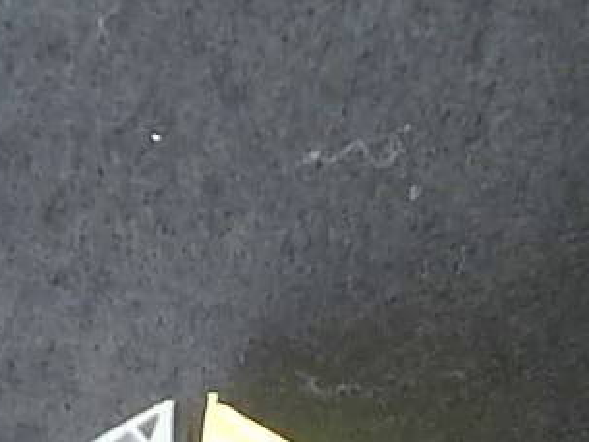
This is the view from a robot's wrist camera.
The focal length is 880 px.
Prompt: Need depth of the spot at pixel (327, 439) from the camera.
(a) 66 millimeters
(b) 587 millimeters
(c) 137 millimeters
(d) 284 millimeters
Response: (c)

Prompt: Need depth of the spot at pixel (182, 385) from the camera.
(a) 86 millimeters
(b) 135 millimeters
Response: (b)

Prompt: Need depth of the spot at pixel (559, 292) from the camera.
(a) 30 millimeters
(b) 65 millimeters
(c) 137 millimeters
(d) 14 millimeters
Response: (c)

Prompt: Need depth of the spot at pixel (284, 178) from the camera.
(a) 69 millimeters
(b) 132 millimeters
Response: (b)

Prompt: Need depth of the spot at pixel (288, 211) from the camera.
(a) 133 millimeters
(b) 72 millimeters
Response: (a)

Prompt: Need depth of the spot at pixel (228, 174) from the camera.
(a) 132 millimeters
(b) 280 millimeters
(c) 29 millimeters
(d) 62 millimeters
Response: (a)

